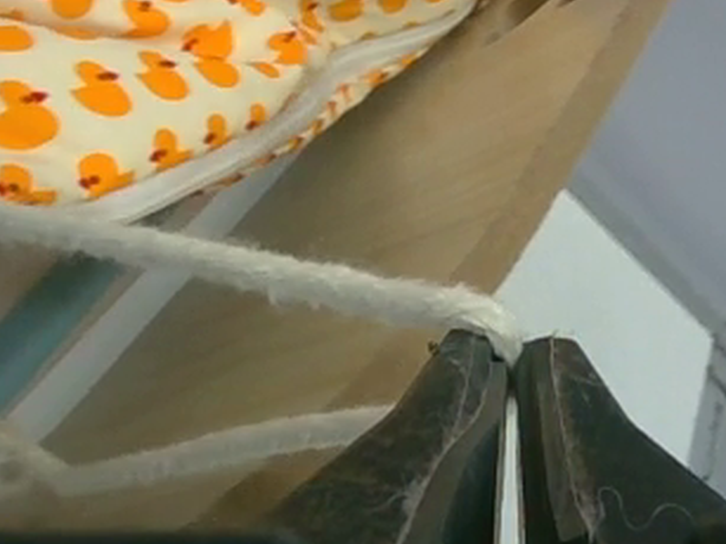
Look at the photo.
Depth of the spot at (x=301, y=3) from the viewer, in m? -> 0.358 m
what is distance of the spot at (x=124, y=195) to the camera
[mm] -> 269 mm
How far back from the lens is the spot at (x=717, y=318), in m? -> 0.772 m
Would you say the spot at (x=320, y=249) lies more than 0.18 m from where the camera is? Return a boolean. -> true
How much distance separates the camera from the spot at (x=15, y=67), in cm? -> 25.4 cm
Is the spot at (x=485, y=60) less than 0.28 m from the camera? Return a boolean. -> false
